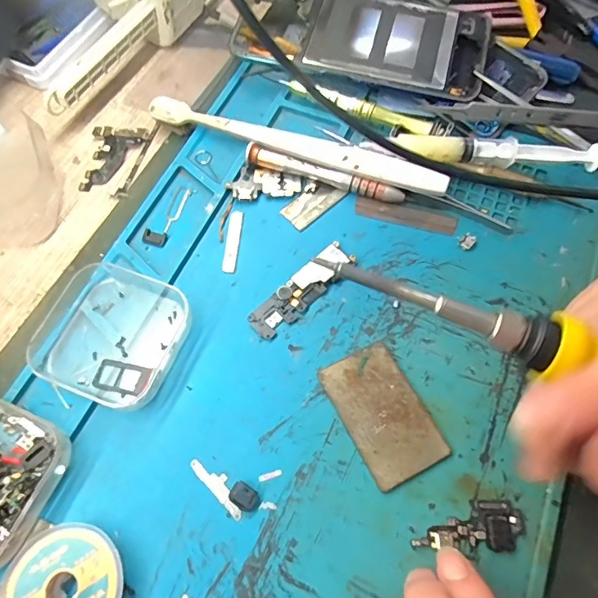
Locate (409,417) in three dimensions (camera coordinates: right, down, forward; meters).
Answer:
(0.051, 0.055, 0.214)

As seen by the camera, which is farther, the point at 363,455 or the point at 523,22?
the point at 523,22

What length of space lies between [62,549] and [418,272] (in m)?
0.21

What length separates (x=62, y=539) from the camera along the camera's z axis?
0.614 ft

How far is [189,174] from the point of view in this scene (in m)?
0.28

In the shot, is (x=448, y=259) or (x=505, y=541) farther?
(x=448, y=259)

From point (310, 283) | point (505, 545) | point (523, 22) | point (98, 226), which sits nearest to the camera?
point (505, 545)

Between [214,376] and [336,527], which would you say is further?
[214,376]

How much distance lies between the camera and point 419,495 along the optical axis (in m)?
0.20

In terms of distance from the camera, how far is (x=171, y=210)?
0.27 metres

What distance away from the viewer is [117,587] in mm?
180

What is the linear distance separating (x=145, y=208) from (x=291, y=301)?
10.3 centimetres

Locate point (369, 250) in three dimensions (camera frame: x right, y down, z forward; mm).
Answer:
(39, -27, 255)

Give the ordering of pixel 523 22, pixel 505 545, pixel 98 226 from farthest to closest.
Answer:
pixel 523 22 > pixel 98 226 > pixel 505 545

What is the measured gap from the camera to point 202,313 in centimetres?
23.7

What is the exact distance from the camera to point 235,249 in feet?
0.84

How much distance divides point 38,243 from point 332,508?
215mm

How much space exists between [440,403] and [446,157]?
0.443ft

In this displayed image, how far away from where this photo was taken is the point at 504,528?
19.4cm

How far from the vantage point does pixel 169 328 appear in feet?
0.76

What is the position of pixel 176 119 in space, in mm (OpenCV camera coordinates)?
(-75, -110, 282)

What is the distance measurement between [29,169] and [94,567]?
0.740 ft

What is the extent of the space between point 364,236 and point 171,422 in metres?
0.14
